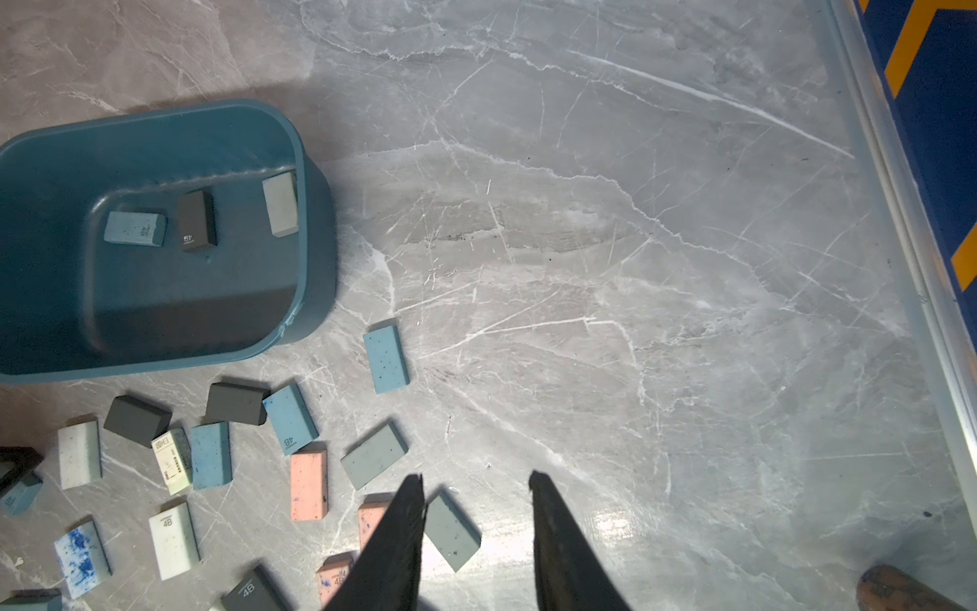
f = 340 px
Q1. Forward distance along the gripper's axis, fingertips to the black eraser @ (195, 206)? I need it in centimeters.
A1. Still 22.1 centimeters.

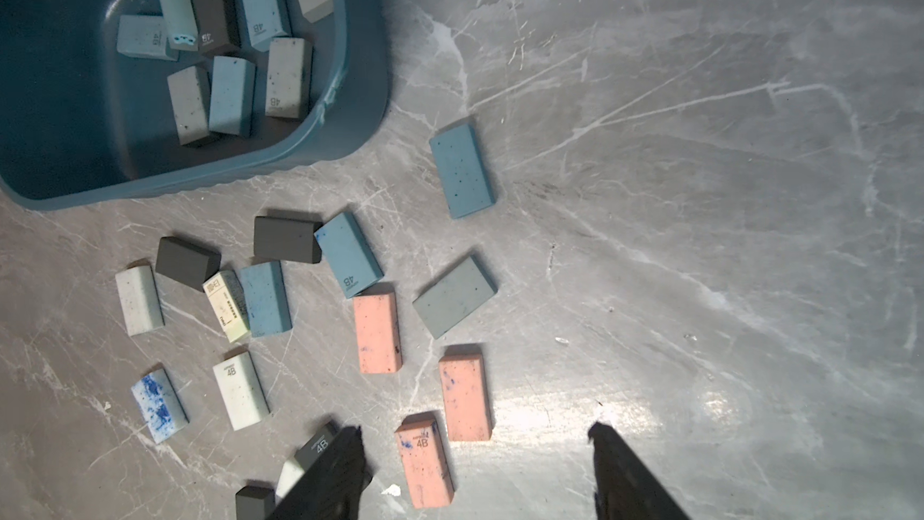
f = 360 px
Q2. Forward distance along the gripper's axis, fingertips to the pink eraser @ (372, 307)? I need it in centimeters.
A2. Still 11.5 centimeters.

